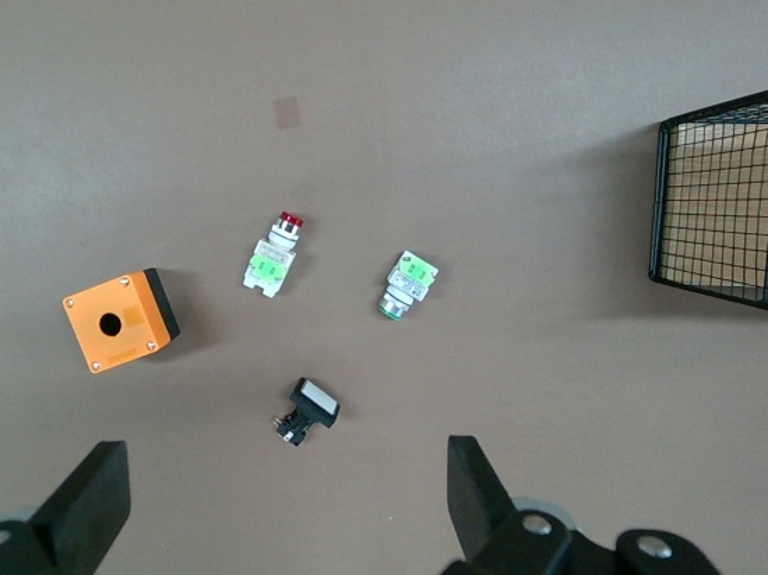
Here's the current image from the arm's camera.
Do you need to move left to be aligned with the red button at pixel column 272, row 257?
yes

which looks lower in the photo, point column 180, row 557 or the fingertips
In the photo, point column 180, row 557 appears lower than the fingertips.

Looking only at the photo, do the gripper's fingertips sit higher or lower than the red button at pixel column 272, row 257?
The gripper's fingertips are lower in the photo.

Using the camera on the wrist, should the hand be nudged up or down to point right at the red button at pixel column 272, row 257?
Up in the wrist-cam view.

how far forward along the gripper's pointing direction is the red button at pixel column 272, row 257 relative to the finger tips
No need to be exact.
Looks like 362 millimeters.

